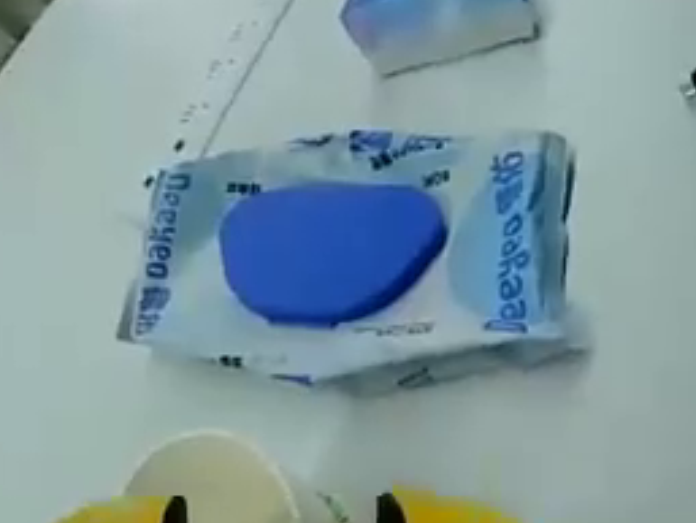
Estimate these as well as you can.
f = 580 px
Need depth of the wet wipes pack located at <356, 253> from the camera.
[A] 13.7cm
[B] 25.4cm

[B]

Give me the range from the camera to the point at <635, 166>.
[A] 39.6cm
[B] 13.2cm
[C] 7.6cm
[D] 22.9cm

[D]

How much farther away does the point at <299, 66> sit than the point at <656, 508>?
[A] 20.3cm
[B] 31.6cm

[A]

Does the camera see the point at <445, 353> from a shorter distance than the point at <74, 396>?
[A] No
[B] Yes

[B]

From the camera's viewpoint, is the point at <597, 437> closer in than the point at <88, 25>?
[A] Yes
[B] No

[A]

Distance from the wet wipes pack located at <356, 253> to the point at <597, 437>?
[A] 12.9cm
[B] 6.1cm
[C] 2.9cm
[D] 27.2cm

[A]

